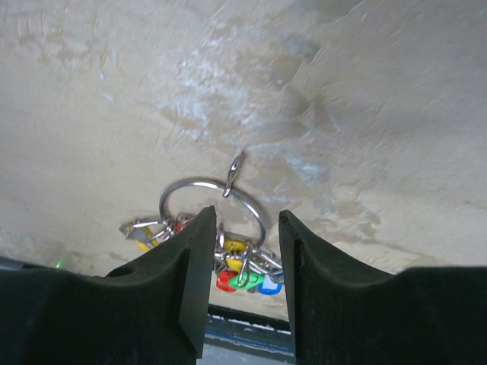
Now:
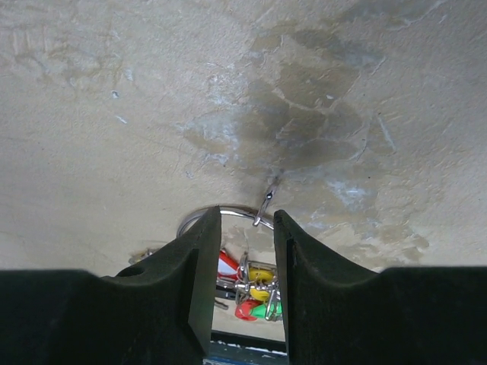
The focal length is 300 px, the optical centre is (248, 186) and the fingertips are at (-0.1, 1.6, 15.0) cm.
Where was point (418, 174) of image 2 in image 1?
[362, 153]
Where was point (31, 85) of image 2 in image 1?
[32, 64]
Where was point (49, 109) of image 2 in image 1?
[48, 86]
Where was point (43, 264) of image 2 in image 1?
[44, 230]
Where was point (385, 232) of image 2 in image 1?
[341, 207]
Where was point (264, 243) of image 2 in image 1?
[236, 215]
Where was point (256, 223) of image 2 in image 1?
[226, 195]
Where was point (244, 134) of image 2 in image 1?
[211, 112]
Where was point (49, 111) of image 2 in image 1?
[48, 87]
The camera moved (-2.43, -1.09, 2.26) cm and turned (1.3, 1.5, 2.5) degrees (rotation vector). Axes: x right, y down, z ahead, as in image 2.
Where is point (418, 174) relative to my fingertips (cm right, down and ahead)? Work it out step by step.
Same point in image 1: (362, 153)
Lens distortion: small
Corrected for the turn = (362, 153) rotated by (-1.3, -1.5, -2.5) degrees = (351, 155)
Shift in x = 351 − 418 = -67 px
Pixels from centre = 351 − 248 = 103 px
Depth = (focal length × move right − pixels from centre × move ahead) ÷ shift = (300 × (-2.43) − 103 × 2.26) ÷ (-67) = (-729 − 232.78) ÷ (-67) = -961.78 ÷ (-67) = 14.4 cm
Right of the camera = (x − centre x) × depth ÷ focal length = (418 − 248) × 14.4 ÷ 300 = 8.2 cm
Down from the camera = (y − centre y) × depth ÷ focal length = (174 − 186) × 14.4 ÷ 300 = -0.6 cm
From the fingertips = (right, down, depth) − fingertips = (8.2, -0.6, 14.4) − (-0.1, 1.6, 15.0) = (8.3, -2.2, -0.6) cm
Between the fingers? no
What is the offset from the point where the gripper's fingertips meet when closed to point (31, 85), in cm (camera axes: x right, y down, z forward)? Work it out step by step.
Same point in image 1: (32, 64)
Lens distortion: small
Corrected for the turn = (32, 64) rotated by (-1.3, -1.5, -2.5) degrees = (17, 79)
Shift in x = 17 − 31 = -14 px
Pixels from centre = 17 − 248 = -231 px
Depth = (focal length × move right − pixels from centre × move ahead) ÷ shift = (300 × (-2.43) − (-231) × 2.26) ÷ (-14) = (-729 − (-522.06)) ÷ (-14) = -206.94 ÷ (-14) = 14.8 cm
Right of the camera ≈ -10.9 cm
Down from the camera ≈ -5.1 cm
From the fingertips = (right, down, depth) − fingertips = (-10.9, -5.1, 14.8) − (-0.1, 1.6, 15.0) = (-10.8, -6.7, -0.2) cm
Between the fingers? no
